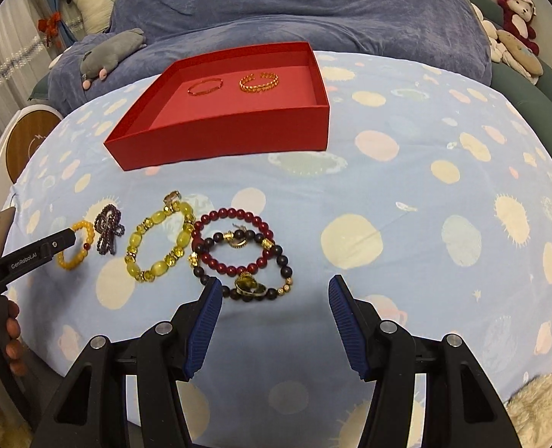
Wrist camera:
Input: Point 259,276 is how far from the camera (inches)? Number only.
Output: 6.4
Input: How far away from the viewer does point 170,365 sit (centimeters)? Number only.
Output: 6.2
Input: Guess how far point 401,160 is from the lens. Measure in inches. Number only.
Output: 8.1
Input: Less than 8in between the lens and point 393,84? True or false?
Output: false
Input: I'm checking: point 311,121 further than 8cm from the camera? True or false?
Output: true
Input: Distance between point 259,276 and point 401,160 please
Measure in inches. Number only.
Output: 6.8
